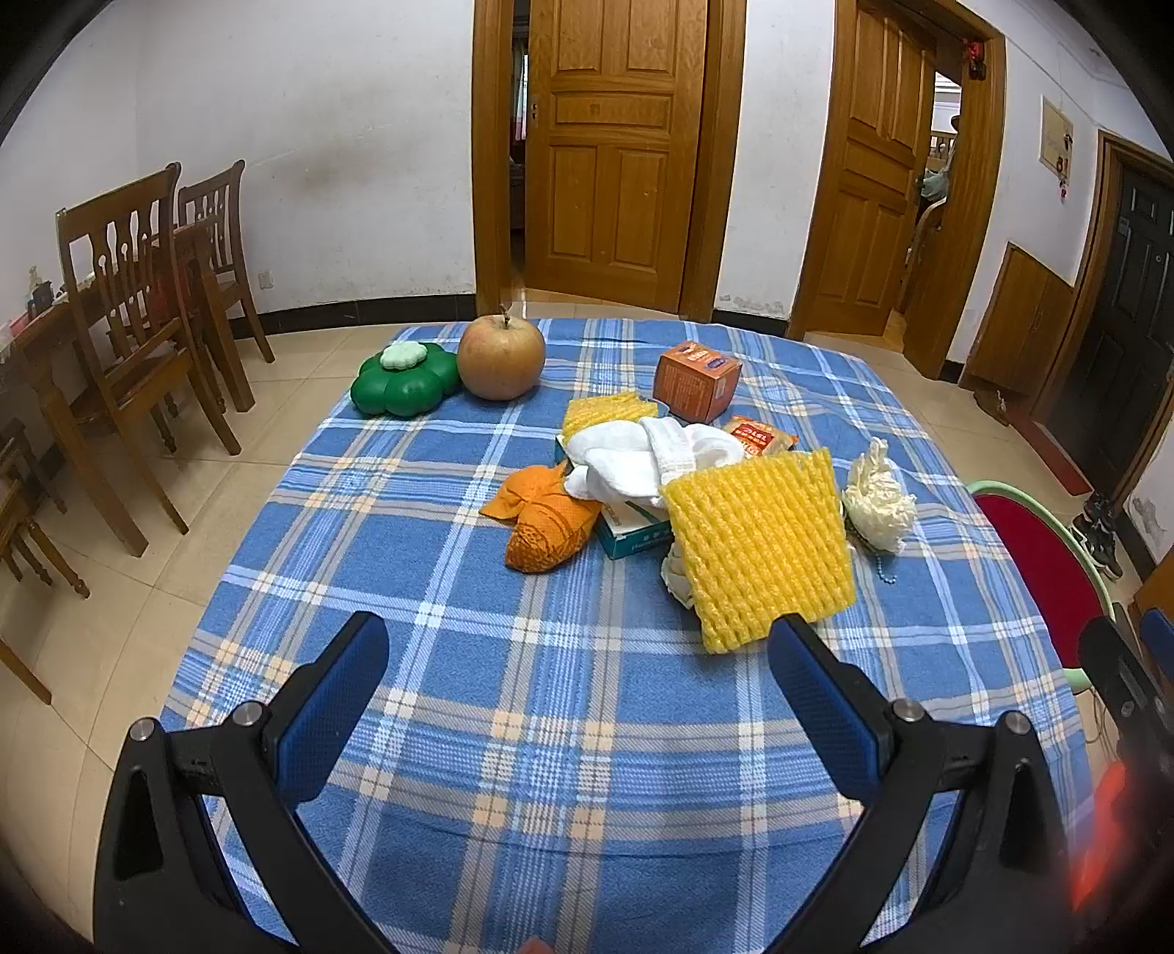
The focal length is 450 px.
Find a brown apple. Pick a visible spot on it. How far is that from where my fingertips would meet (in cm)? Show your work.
Where the fingertips would meet: pixel (581, 602), depth ≈ 13.1 cm
Brown apple: pixel (499, 352), depth ≈ 30.9 cm
Forward = object depth − fingertip depth = 30.9 − 13.1 = 17.8 cm
Right of the fingertips ≈ -5.9 cm
Down from the fingertips ≈ -12.9 cm
Straight-line distance = √(forward² + right² + down²) = √(17.8² + (-5.9)² + (-12.9)²) = 22.8 cm
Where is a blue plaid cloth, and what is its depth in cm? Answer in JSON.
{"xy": [552, 766], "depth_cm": 15.3}
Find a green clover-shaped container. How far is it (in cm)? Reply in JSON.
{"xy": [409, 392], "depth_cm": 31.6}
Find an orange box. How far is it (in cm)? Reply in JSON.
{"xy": [695, 382], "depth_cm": 31.1}
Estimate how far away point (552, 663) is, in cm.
18.8
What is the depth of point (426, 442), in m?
0.301
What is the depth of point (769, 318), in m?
1.732
